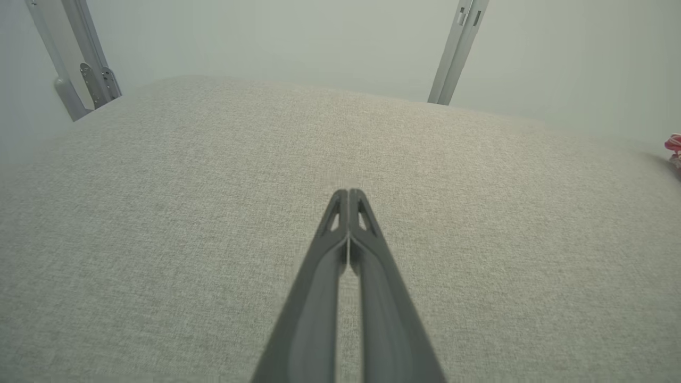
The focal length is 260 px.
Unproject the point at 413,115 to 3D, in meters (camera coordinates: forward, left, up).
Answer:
(0.388, -0.111, 0.099)

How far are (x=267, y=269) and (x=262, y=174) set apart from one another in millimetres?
97

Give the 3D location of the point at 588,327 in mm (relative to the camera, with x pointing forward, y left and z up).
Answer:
(172, -175, -104)

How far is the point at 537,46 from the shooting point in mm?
676

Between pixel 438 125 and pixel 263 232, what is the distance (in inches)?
11.28

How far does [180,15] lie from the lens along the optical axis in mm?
669

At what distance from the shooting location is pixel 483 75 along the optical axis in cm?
73.6

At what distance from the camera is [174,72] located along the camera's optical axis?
764mm

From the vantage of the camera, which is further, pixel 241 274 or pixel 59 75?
pixel 59 75

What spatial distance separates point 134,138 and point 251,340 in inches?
9.92

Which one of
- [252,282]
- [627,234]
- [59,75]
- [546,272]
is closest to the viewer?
[252,282]

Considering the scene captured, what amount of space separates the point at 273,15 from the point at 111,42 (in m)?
0.493

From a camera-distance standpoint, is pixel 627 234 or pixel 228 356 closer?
pixel 228 356

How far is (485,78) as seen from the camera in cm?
74.1

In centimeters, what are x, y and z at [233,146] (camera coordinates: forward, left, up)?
(27.4, 11.3, 3.7)

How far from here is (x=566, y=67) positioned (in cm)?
70.3

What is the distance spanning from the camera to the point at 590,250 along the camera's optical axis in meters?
0.217

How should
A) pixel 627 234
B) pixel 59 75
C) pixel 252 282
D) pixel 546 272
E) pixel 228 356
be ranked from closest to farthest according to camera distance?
1. pixel 228 356
2. pixel 252 282
3. pixel 546 272
4. pixel 627 234
5. pixel 59 75

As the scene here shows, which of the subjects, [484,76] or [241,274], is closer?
[241,274]

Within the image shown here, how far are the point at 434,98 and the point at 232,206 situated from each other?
0.731 m

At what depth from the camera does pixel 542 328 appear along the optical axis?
0.169 metres

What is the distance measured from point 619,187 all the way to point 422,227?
283mm

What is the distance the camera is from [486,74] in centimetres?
73.4
